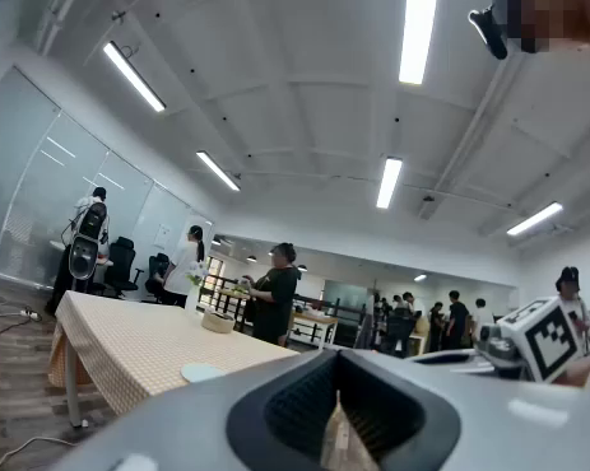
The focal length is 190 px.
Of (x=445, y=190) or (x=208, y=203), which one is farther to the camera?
(x=208, y=203)

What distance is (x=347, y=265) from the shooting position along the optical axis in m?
5.17

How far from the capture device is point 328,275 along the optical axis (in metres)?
5.24

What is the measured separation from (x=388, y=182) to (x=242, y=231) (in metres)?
3.96

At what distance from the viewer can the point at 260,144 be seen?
393.4cm

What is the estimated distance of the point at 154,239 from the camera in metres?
3.71

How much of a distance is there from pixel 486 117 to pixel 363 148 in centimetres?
201.6

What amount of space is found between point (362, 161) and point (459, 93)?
208.6cm

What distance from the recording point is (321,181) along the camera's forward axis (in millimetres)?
4505

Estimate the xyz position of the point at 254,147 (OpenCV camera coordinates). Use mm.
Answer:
(-913, -1909, 4055)

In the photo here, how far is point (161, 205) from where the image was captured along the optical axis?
3.78 m

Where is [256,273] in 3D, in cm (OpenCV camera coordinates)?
(-125.1, 119.7, 617.4)

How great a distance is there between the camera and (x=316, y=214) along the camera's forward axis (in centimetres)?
474.3

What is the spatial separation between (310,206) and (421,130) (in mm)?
3048

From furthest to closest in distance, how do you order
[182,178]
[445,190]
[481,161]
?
[182,178] → [445,190] → [481,161]

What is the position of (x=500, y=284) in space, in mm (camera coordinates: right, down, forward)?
(4675, 1058, 2817)

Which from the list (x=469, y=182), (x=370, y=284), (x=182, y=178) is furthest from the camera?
(x=370, y=284)

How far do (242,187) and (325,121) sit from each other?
10.672 ft

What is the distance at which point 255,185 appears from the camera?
502.6cm

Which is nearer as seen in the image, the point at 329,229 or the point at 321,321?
the point at 321,321

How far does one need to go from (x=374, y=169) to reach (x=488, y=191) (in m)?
2.27

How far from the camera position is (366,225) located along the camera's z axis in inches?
168.02

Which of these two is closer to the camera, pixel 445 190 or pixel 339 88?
pixel 339 88
